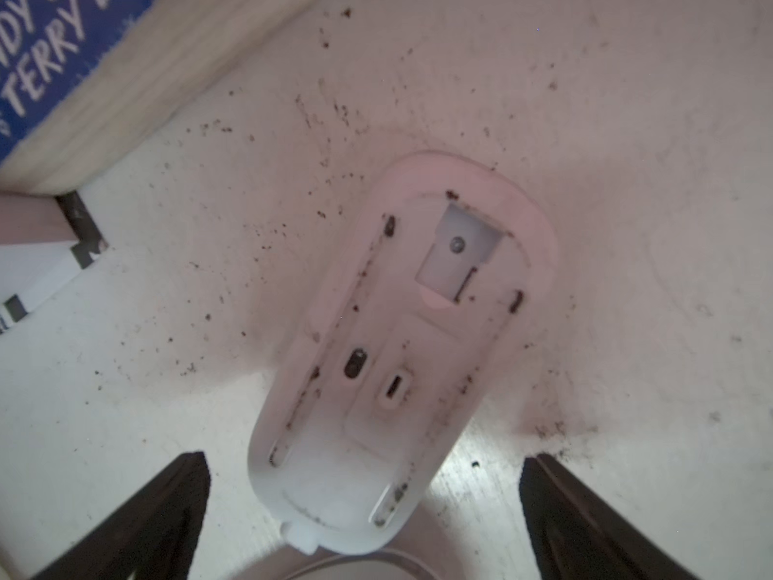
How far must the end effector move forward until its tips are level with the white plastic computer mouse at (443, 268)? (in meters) roughly 0.015 m
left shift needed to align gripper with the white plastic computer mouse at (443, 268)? no
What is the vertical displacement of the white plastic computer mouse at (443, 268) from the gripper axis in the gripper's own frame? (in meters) up: 0.054 m
